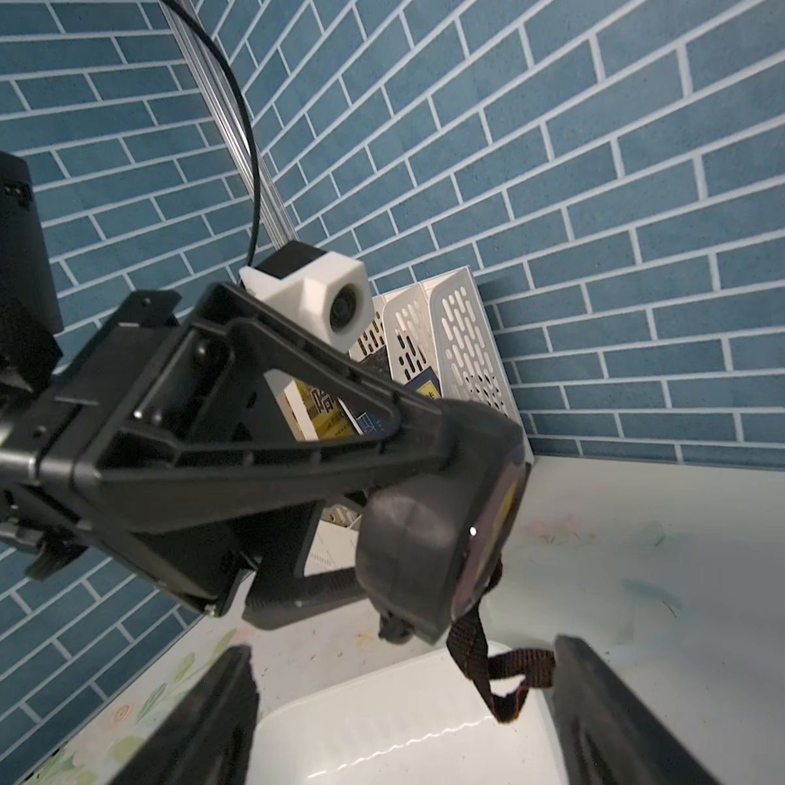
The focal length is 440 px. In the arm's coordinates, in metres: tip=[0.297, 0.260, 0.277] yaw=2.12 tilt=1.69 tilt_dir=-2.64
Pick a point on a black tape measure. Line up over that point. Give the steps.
Black tape measure: at (439, 523)
Going straight down, the gripper lands: below the picture
Gap right in the picture ≈ 0.017 m
Gap up in the picture ≈ 0.021 m
Picture right, in the arm's axes = (cos(yaw), sin(yaw)) = (cos(2.12), sin(2.12)) = (-0.522, 0.853)
Picture up, in the arm's axes = (-sin(yaw), cos(yaw)) = (-0.853, -0.522)
Move = gap right * picture right + gap up * picture up = 0.017 * (-0.522, 0.853) + 0.021 * (-0.853, -0.522) = (-0.027, 0.004) m
Goal = tip + move = (0.297, 0.260) + (-0.027, 0.004) = (0.270, 0.264) m
Length of the move = sqrt((-0.027)^2 + 0.004^2) = 0.027 m
Lined up to begin with (within 0.02 m)? 0.027 >= 0.02, so no
